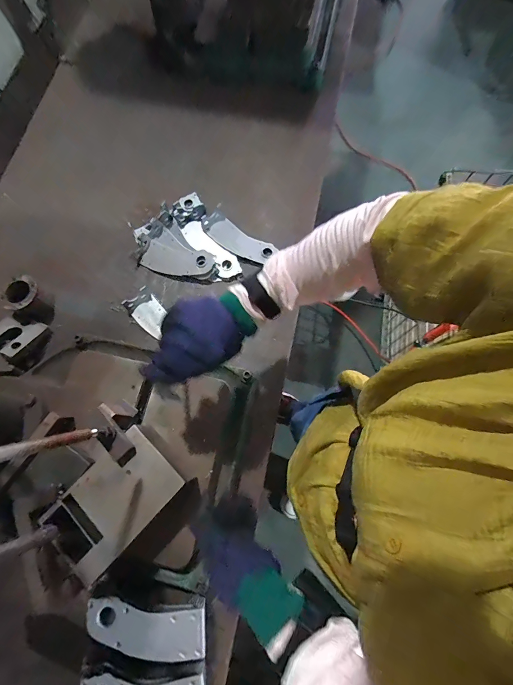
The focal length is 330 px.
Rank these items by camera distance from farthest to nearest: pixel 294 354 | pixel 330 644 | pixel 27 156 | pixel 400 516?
pixel 294 354
pixel 27 156
pixel 330 644
pixel 400 516

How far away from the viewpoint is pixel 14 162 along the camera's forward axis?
0.82 m

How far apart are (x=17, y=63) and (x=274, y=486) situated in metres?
1.80

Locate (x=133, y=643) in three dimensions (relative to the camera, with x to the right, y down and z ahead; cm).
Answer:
(-18.0, 43.4, 47.2)

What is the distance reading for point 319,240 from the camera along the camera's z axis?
15.04 inches

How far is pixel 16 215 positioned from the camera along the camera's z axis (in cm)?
75.0

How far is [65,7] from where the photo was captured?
3.882 feet

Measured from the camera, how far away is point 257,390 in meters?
0.63

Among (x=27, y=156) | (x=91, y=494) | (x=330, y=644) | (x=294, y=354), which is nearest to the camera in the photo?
(x=330, y=644)

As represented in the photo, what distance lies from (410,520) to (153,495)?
0.35m

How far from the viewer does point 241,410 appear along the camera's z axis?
0.61 meters

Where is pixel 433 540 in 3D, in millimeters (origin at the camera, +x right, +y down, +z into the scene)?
(112, 125, 212)

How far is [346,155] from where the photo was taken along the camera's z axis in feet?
5.23

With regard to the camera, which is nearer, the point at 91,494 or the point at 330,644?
the point at 330,644

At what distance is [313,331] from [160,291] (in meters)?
0.82

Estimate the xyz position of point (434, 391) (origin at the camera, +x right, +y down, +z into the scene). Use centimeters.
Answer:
(13.1, 3.6, 24.6)

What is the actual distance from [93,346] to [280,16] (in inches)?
36.19

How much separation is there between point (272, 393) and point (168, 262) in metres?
0.36

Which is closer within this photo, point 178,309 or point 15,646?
point 178,309

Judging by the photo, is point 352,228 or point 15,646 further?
point 15,646

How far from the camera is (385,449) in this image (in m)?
0.25

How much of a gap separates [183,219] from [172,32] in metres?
0.57

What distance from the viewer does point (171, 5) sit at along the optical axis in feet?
2.65
